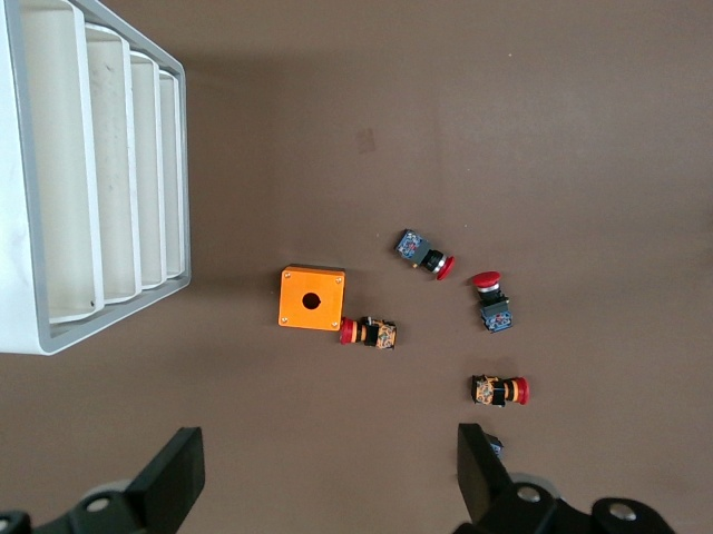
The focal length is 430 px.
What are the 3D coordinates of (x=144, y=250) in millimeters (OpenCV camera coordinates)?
(-242, -23, 481)

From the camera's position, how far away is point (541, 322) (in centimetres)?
61.2

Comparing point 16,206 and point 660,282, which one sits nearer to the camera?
point 16,206

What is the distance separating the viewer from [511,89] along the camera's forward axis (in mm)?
558

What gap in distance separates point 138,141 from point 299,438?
450mm

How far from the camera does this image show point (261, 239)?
0.587 m

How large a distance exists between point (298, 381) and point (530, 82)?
513 millimetres

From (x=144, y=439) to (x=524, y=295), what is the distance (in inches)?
23.22

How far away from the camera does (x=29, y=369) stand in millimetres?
613

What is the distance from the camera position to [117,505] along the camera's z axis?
103 millimetres

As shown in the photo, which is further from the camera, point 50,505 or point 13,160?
point 50,505

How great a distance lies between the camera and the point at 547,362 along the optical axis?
62.2cm

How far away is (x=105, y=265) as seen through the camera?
1.386ft

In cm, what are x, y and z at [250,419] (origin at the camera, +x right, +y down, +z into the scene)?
(-16.1, 21.7, 62.9)

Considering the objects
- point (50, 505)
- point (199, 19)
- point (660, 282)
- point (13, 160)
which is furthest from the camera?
point (50, 505)

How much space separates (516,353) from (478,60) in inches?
15.80

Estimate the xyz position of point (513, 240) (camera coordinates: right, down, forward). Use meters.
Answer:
(0.210, -0.042, 0.592)

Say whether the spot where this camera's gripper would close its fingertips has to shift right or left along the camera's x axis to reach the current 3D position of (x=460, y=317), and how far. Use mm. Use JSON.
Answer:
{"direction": "right", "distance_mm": 152}

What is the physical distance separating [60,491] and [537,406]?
0.723m

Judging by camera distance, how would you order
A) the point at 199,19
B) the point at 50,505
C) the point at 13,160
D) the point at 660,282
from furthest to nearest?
the point at 50,505
the point at 660,282
the point at 199,19
the point at 13,160

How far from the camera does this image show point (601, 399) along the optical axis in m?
0.633

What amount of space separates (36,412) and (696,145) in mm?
997

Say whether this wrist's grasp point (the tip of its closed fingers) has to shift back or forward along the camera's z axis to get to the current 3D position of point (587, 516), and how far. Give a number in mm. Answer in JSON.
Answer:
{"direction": "back", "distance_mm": 61}

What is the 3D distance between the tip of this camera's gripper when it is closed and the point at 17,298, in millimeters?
276

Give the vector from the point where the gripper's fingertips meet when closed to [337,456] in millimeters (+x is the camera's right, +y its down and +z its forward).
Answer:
(-24, 214, 477)

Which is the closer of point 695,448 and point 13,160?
point 13,160

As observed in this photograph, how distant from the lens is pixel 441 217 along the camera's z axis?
23.03 inches
